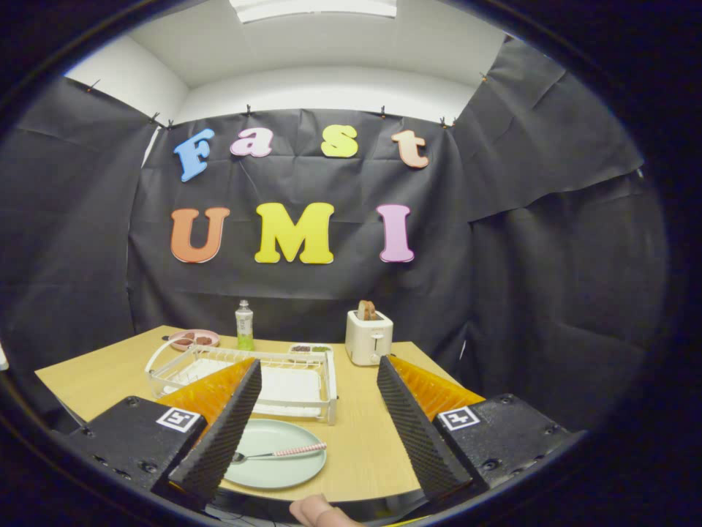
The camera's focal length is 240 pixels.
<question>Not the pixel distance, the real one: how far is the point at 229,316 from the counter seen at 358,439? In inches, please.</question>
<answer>My estimate is 32.9 inches.</answer>
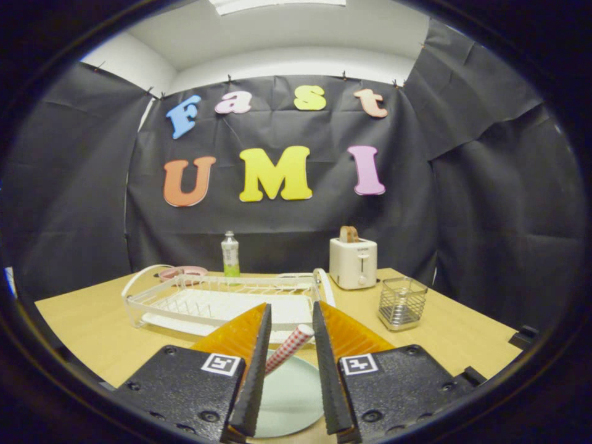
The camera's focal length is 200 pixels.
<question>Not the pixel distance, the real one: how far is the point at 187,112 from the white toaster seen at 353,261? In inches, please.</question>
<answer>My estimate is 51.0 inches.</answer>
